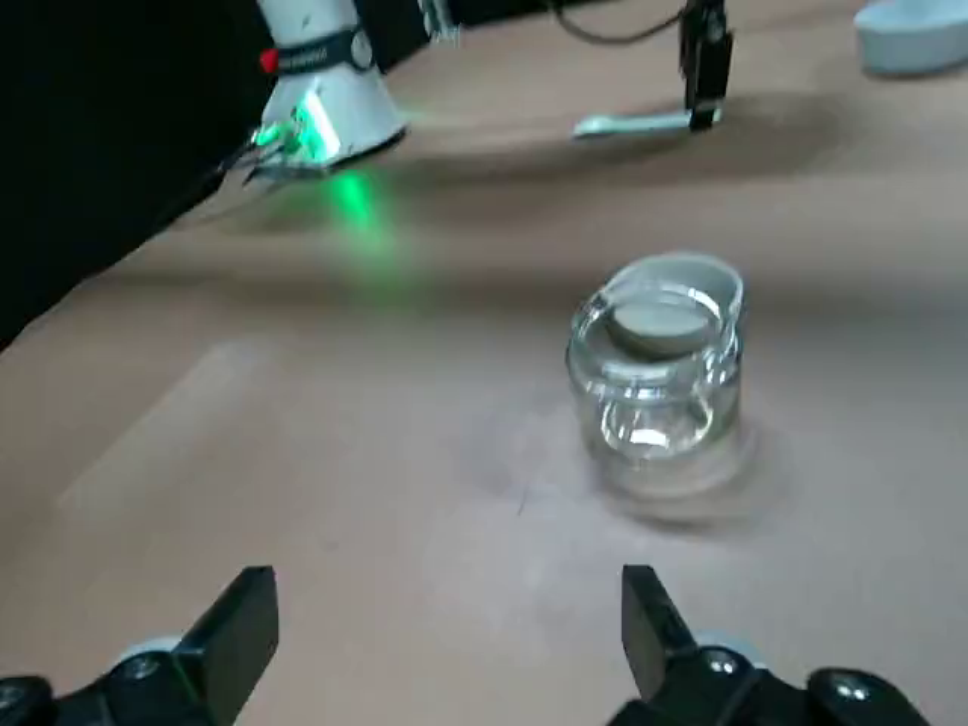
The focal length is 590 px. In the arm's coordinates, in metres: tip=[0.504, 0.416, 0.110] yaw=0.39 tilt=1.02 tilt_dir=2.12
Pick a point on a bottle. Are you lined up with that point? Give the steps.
Bottle: pixel (657, 380)
Spot straight below the gripper: (533, 721)
Offset right in the picture ≈ 0.077 m
Offset up in the picture ≈ 0.129 m
Picture right, in the arm's axes = (cos(yaw), sin(yaw)) = (cos(0.39), sin(0.39)) = (0.925, 0.380)
Picture up, in the arm's axes = (-sin(yaw), cos(yaw)) = (-0.380, 0.925)
Move = offset right × picture right + offset up × picture up = 0.077 × (0.925, 0.380) + 0.129 × (-0.380, 0.925) = (0.022, 0.149) m
Goal = tip + move = (0.504, 0.416) + (0.022, 0.149) = (0.526, 0.565) m
Distance to move = √(0.022² + 0.149²) = 0.151 m
Lined up (within 0.02 m)? 0.151 ≥ 0.02, so no
